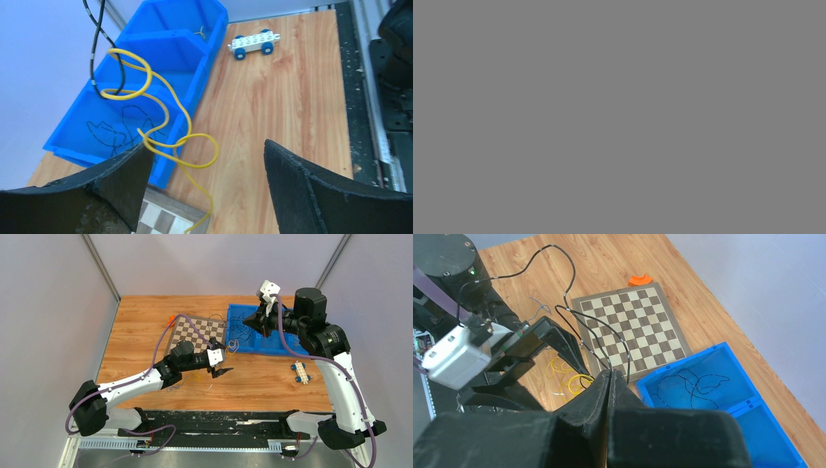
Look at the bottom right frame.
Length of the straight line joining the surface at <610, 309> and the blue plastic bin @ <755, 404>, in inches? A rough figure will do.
17 in
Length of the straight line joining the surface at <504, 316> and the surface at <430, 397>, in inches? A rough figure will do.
17 in
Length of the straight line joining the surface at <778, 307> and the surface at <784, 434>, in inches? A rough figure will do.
12 in
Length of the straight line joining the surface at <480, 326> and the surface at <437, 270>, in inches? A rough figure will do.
3 in
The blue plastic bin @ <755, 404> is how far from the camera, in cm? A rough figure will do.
46 cm
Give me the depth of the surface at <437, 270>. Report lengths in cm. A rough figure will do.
19 cm
